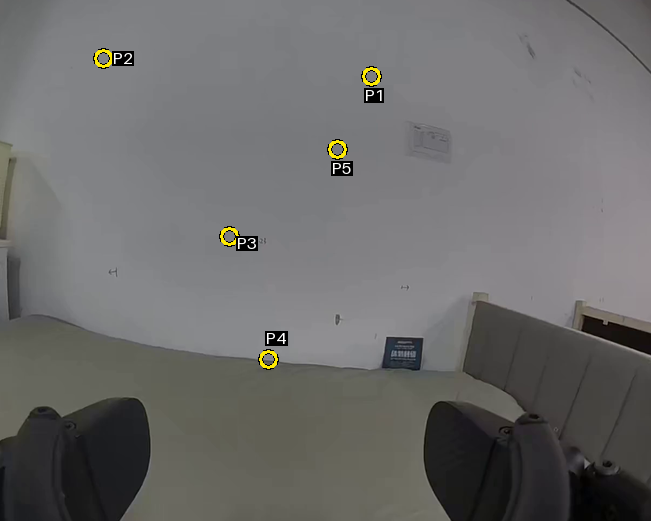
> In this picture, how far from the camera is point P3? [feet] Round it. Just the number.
4
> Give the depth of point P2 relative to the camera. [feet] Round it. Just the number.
3
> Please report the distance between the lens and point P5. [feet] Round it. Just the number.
4
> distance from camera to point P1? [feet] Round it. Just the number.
4
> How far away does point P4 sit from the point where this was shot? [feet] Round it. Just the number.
4
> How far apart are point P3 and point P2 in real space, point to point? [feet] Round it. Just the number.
4
